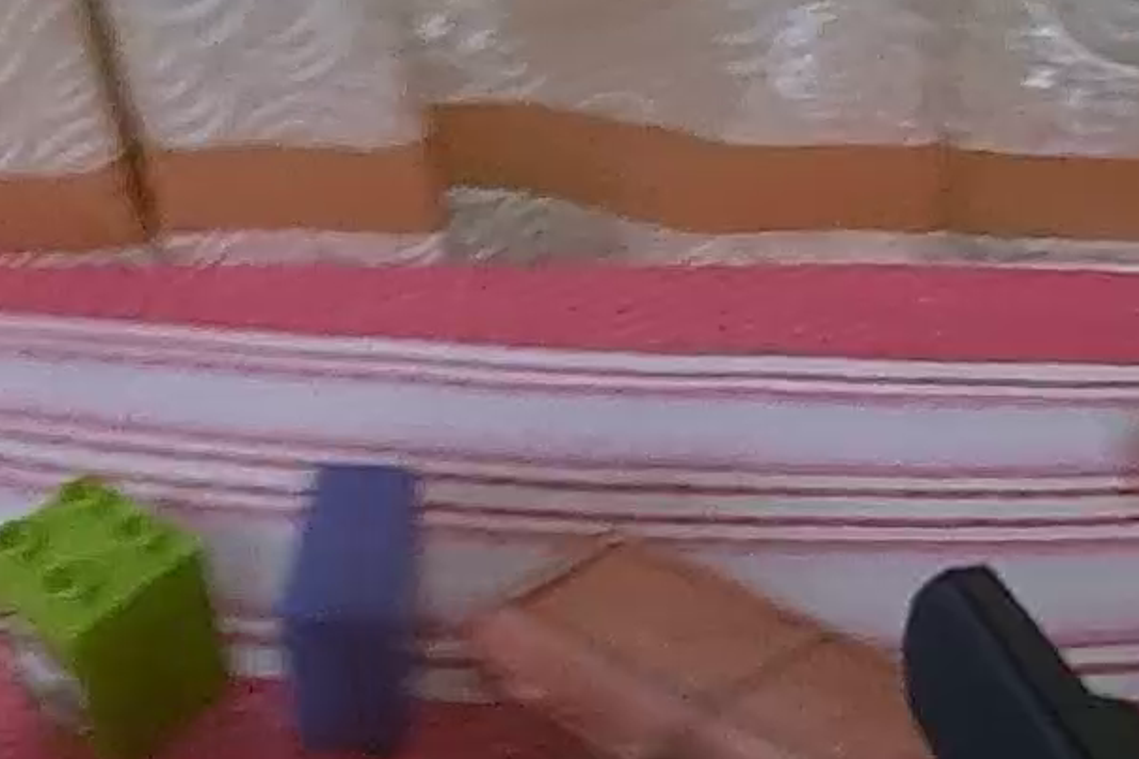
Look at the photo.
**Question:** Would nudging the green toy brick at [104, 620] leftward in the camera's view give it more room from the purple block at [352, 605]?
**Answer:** Yes.

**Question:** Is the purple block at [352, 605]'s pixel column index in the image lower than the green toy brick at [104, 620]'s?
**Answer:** No.

